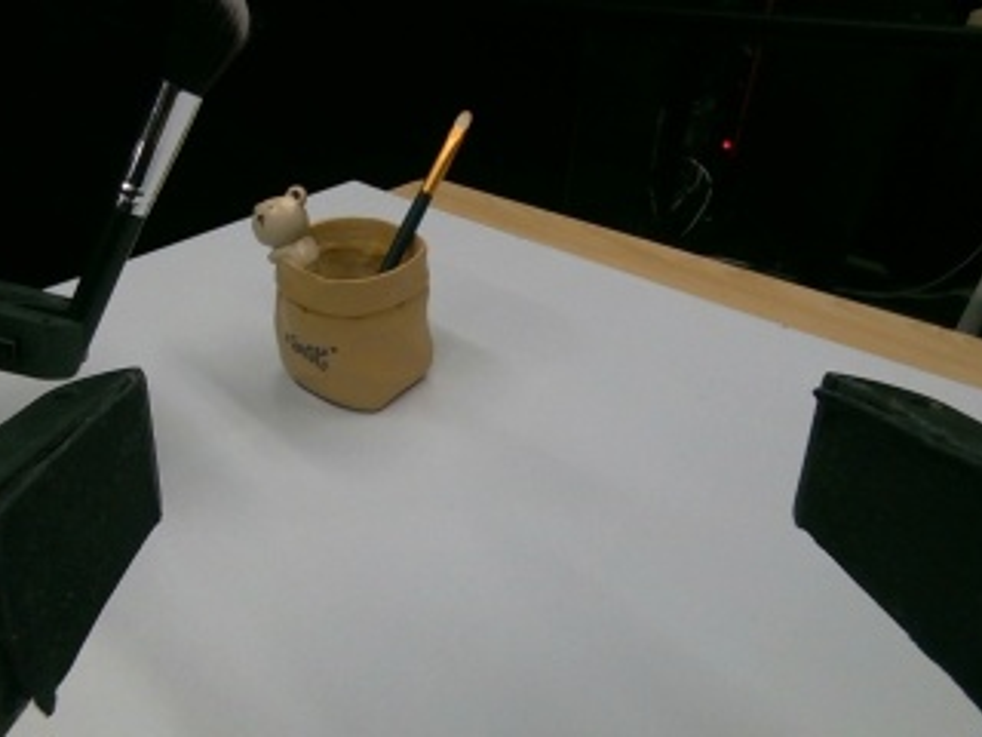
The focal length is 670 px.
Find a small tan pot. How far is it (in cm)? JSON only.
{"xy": [351, 327], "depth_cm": 31.5}
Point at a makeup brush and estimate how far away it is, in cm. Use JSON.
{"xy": [406, 231], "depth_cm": 32.9}
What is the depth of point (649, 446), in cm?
31.1
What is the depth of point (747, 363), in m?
0.36
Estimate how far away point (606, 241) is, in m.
0.54
